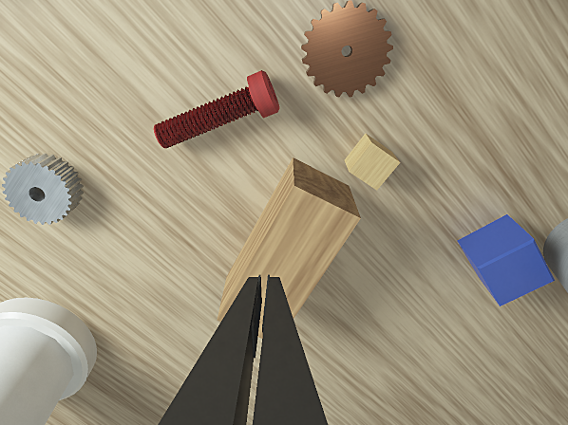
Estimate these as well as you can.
How far back from the lens is the gear @ (339,35)?
Options: 9 inches | 4 inches
9 inches
i need the depth for the block @ (294,236)
Options: 3 inches | 18 inches | 5 inches | 9 inches
9 inches
I'd like the distance from the camera to the bolt @ (219,112).
Options: 9 inches | 5 inches
9 inches
Determine whether the spot at pixel (423,291) or the cube @ (506,260) is closer to the camera.
Options: the spot at pixel (423,291) | the cube @ (506,260)
the cube @ (506,260)
Need depth of the spot at pixel (15,49) from the camera.
Options: 21 inches | 10 inches
10 inches
If I'm looking through this camera, how far away is the spot at pixel (490,205)?
Options: 11 inches | 4 inches | 3 inches | 7 inches
11 inches
Quick check: how far is the bolt @ (219,112) from the cube @ (506,260)?
Options: 41 inches | 23 inches | 8 inches | 13 inches
8 inches
I want to know how far the spot at pixel (494,118) is from the camera.
Options: 10 inches | 57 inches | 32 inches | 18 inches
10 inches
